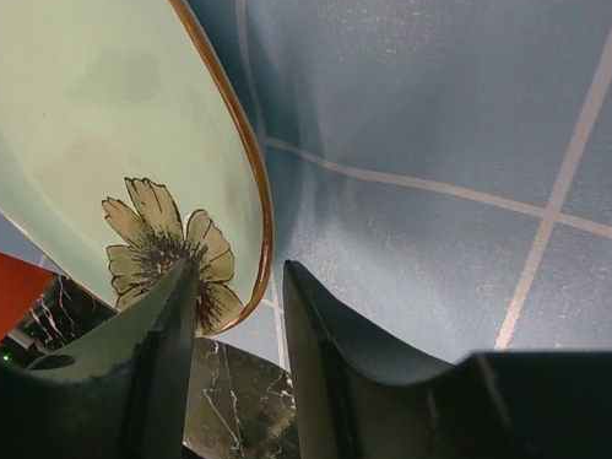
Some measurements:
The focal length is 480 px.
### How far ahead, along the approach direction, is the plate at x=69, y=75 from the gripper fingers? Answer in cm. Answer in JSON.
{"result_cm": 7.4}

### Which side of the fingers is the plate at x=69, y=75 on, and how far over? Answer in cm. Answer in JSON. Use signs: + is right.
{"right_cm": -6.4}

